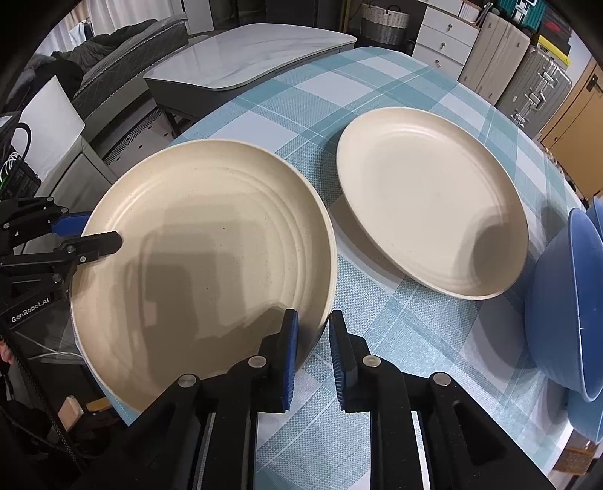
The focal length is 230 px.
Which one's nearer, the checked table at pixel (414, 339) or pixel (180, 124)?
checked table at pixel (414, 339)

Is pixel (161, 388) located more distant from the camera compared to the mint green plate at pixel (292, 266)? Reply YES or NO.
not visible

